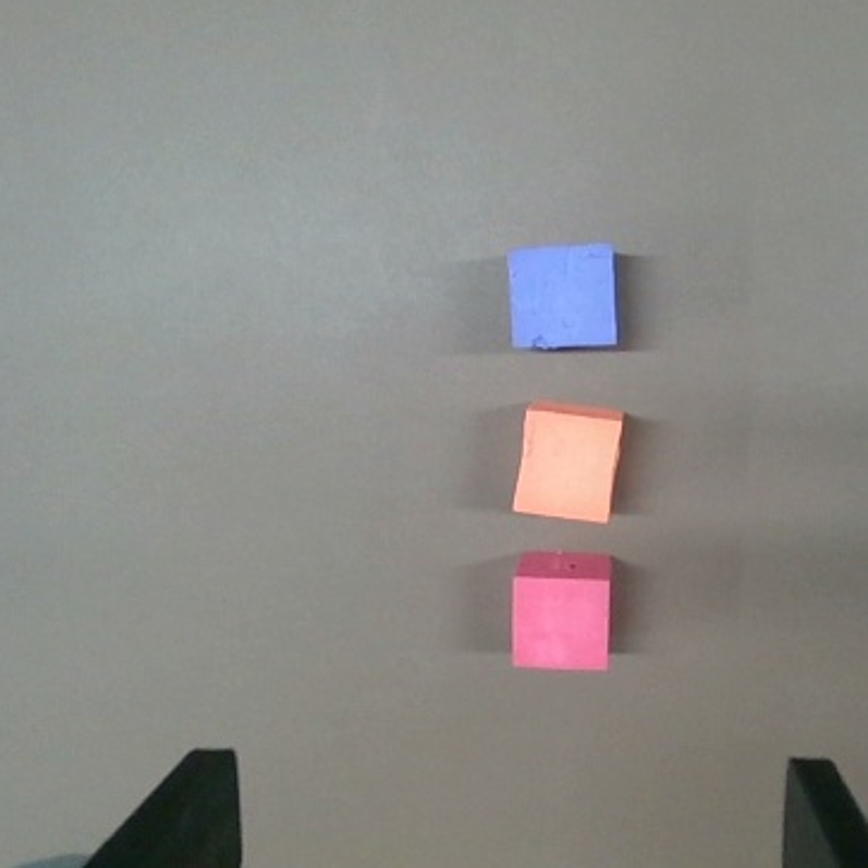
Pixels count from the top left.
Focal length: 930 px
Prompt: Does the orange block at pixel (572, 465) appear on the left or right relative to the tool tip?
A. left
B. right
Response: B

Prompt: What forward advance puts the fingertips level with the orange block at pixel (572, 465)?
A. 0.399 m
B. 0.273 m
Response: A

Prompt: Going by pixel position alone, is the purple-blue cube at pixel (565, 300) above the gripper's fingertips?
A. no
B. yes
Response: B

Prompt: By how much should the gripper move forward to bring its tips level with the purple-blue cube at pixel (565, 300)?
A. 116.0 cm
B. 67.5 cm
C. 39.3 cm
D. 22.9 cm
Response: C

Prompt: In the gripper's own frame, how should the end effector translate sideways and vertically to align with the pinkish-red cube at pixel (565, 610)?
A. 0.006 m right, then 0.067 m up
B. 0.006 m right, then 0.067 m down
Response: B

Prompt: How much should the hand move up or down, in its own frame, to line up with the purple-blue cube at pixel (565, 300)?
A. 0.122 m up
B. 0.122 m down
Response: A

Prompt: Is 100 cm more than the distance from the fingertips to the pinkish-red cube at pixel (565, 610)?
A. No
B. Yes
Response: B

